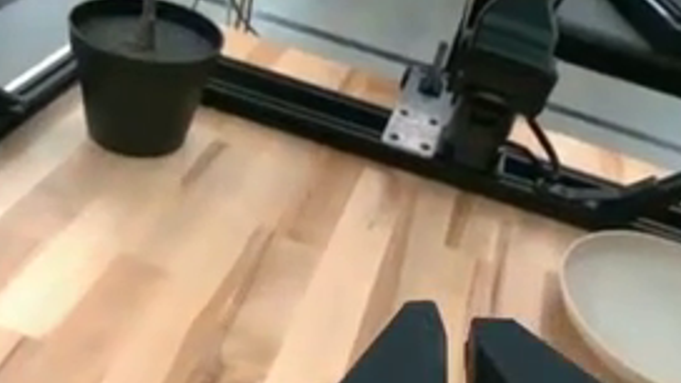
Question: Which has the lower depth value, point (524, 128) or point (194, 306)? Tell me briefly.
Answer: The closer one is point (194, 306).

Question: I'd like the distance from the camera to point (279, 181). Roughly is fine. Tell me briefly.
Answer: Close to 69 cm.

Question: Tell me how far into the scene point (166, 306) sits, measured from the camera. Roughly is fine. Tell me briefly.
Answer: 54 cm, roughly.

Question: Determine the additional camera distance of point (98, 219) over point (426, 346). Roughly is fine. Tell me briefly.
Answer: Something like 51 cm.

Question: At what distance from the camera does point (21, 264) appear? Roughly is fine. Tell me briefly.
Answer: Roughly 55 cm.

